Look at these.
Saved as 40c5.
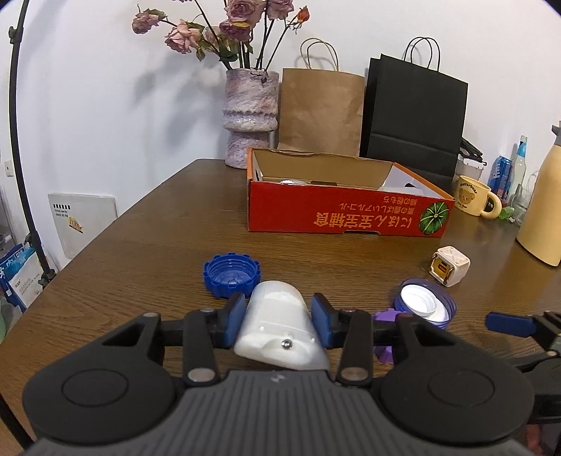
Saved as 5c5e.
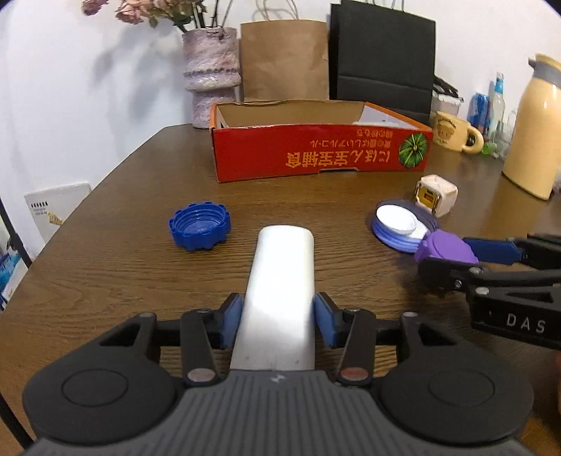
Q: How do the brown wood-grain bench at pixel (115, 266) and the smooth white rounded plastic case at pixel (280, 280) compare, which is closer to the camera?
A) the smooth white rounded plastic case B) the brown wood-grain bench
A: A
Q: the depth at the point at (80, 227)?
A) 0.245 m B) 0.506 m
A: A
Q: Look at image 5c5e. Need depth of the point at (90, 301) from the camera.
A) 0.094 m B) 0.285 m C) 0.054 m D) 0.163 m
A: D
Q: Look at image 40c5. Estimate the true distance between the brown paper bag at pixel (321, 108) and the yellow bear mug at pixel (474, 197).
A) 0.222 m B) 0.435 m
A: B
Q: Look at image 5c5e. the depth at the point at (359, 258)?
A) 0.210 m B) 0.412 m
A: A
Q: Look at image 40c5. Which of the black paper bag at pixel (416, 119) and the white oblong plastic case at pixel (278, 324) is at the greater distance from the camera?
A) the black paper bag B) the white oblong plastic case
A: A
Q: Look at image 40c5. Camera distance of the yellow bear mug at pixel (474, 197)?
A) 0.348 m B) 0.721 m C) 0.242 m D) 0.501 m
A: D
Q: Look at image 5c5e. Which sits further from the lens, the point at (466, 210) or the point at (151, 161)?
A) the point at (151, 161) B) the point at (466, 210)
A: A
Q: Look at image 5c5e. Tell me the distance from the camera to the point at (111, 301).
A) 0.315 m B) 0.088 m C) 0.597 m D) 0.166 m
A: D
